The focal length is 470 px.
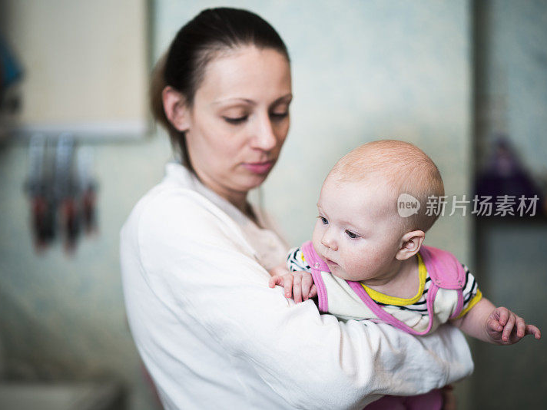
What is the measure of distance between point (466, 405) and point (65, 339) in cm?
125

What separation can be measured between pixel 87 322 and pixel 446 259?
1.31 meters

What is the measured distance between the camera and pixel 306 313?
482mm

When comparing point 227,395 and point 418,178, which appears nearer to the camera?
point 418,178

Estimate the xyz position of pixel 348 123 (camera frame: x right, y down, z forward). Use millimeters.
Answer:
(108, -117, 676)

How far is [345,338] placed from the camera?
1.56ft

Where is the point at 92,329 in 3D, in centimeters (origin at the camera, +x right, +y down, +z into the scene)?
(-59, 41, 150)

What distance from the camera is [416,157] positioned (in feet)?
1.46

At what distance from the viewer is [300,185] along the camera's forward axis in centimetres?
63

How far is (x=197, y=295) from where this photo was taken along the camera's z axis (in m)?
0.55

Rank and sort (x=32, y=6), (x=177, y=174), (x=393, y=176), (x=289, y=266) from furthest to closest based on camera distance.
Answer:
(x=32, y=6) > (x=177, y=174) > (x=289, y=266) > (x=393, y=176)

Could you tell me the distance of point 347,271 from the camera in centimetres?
47

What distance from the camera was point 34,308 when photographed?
1.54 m

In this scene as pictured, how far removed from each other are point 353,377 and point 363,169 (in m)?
0.21

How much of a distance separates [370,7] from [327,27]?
65mm

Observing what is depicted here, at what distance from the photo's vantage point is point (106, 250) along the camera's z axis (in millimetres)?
1471

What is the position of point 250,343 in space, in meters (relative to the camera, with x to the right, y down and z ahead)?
(-0.02, 0.15, 0.50)

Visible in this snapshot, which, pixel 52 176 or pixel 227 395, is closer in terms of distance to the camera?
pixel 227 395

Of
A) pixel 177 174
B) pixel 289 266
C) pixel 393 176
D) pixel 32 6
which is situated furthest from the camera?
pixel 32 6

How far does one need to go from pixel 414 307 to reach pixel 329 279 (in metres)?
0.10

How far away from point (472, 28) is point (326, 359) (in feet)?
1.58

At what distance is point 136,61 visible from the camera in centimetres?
137

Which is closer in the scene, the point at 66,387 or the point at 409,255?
the point at 409,255
